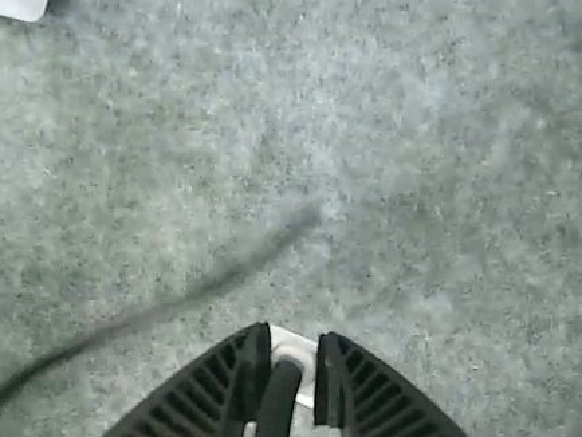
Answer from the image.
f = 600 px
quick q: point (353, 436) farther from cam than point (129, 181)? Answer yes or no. No
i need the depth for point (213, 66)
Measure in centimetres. 18.8 cm
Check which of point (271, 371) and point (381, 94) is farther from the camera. Point (381, 94)
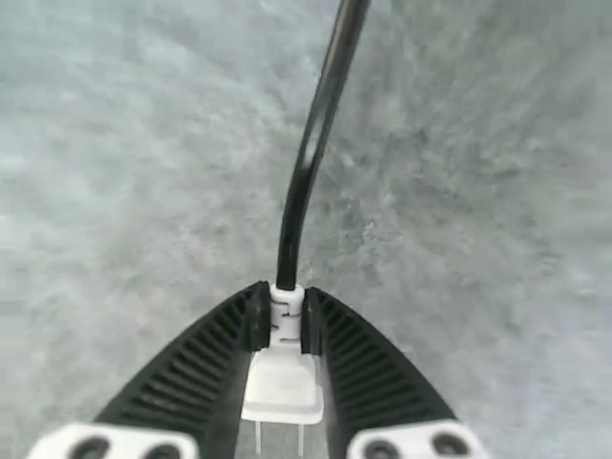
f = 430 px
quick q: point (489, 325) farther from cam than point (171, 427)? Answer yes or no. Yes
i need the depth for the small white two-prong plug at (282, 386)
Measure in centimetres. 12.5 cm
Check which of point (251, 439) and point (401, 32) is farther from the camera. Point (251, 439)
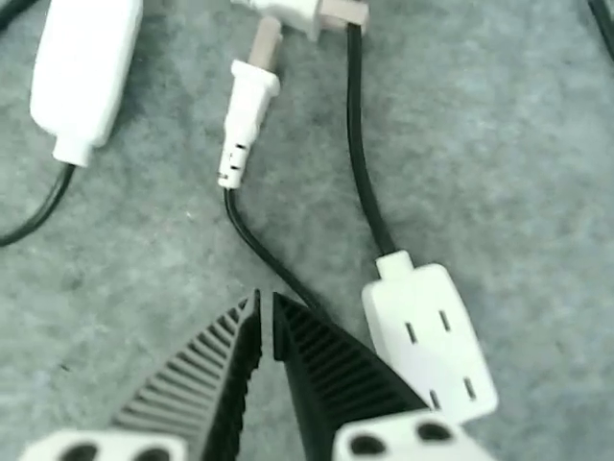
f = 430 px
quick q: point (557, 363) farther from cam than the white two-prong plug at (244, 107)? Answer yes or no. Yes
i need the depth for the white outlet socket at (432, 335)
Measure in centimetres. 13.9 cm
